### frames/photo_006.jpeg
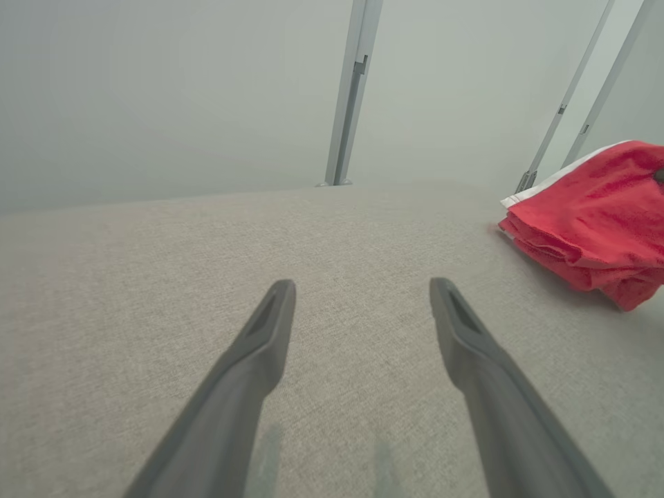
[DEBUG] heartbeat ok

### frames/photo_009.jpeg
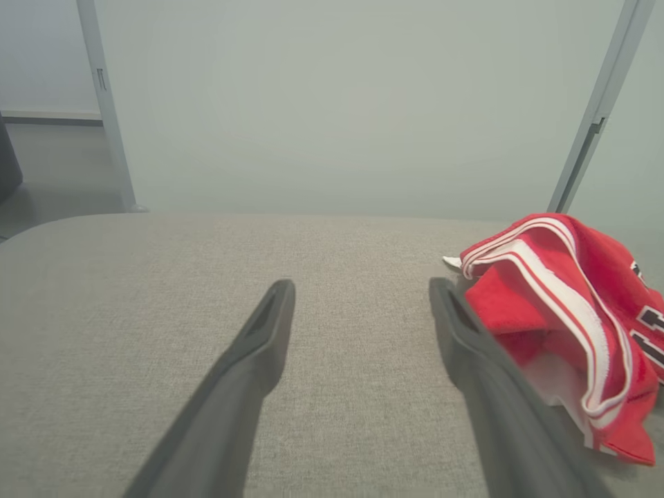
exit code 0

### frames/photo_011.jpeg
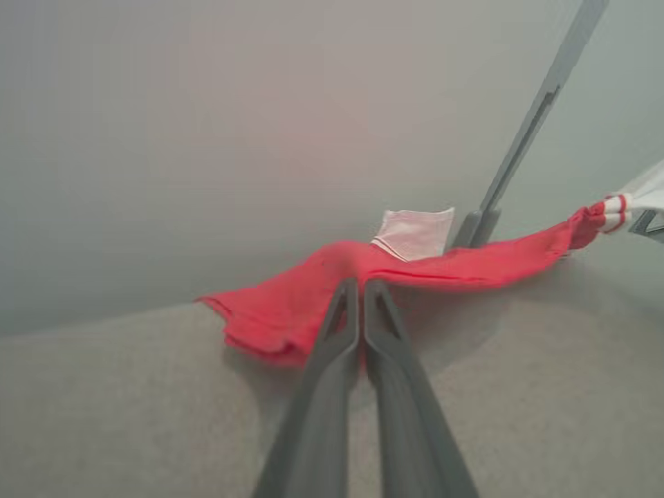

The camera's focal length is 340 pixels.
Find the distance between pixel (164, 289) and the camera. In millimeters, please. Estimated at 441 mm.
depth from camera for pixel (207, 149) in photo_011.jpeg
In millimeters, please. It's roughly 364 mm from the lens.
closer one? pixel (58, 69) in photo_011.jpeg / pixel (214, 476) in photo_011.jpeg It's pixel (214, 476) in photo_011.jpeg.
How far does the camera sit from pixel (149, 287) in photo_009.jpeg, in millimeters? It's about 303 mm away.
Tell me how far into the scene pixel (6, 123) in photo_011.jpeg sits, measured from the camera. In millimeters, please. Roughly 280 mm.
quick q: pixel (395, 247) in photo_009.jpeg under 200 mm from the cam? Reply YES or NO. NO
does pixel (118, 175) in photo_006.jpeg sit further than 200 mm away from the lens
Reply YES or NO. YES
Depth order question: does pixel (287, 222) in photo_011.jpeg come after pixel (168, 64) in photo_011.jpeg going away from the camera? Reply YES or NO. YES
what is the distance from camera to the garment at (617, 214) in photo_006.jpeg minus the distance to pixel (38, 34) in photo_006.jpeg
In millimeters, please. Estimated -133 mm.
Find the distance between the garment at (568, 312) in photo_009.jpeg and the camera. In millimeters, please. 182 mm or so.
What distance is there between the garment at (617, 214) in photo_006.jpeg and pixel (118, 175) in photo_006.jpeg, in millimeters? Best guess: 619 mm.
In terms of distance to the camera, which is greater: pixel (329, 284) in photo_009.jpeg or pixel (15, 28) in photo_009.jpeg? Looks like pixel (15, 28) in photo_009.jpeg.
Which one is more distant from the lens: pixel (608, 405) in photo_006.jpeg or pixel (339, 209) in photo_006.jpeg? Looks like pixel (339, 209) in photo_006.jpeg.
